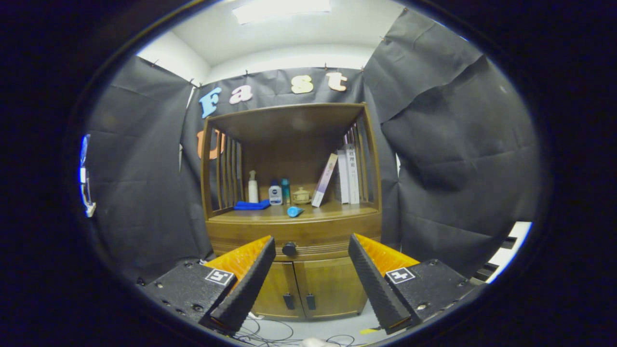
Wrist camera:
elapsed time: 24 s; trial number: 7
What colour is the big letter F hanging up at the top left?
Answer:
Blue
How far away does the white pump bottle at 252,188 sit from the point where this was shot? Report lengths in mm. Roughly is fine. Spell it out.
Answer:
Seven hundred sixty-one millimetres
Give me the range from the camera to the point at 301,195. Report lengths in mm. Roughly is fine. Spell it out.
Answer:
Seven hundred forty millimetres
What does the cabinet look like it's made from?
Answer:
It seems to be made of wood.
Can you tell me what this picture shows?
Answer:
A fisheye view past two gripper fingers shows a cabinet with bottles and upright book-like items on its shelf, surrounded by dark hanging sheets.
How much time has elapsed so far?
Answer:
24 seconds have elapsed.
